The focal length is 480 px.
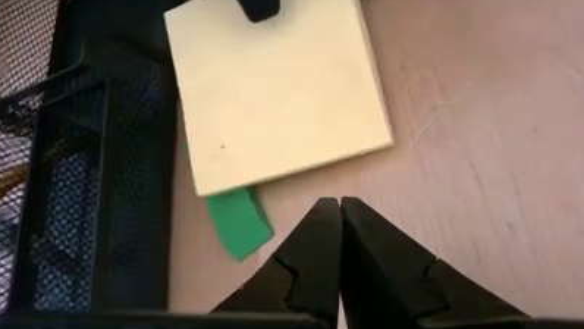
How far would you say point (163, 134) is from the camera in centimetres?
22.3

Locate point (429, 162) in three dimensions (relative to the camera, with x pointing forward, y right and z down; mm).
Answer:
(160, 46, -1)

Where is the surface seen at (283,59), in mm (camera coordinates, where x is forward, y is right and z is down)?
(176, -3, -39)

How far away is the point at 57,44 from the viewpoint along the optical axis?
298 mm

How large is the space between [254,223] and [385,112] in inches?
2.65

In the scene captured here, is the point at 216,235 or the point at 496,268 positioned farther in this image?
the point at 216,235

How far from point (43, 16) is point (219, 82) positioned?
21.5cm

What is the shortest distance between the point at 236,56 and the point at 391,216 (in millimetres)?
84

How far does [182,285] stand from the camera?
0.672ft

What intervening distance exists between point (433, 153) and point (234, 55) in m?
0.084

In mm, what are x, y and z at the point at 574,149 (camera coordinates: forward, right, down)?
(138, 83, -5)

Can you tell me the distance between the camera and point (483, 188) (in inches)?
5.88

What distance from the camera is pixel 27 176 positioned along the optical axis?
0.217m

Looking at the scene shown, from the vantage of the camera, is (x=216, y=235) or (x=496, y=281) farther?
(x=216, y=235)

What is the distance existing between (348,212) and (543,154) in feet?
0.264

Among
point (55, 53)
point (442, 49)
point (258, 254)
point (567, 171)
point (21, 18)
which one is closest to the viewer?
point (567, 171)

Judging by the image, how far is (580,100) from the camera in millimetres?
140

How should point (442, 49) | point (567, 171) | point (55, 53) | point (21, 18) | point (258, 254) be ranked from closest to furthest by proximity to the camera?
point (567, 171) → point (442, 49) → point (258, 254) → point (55, 53) → point (21, 18)

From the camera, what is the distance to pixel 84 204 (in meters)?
0.221

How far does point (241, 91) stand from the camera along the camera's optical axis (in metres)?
0.183

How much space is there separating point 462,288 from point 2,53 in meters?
0.381

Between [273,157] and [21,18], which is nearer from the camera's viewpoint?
[273,157]

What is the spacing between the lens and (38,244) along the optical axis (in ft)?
0.708
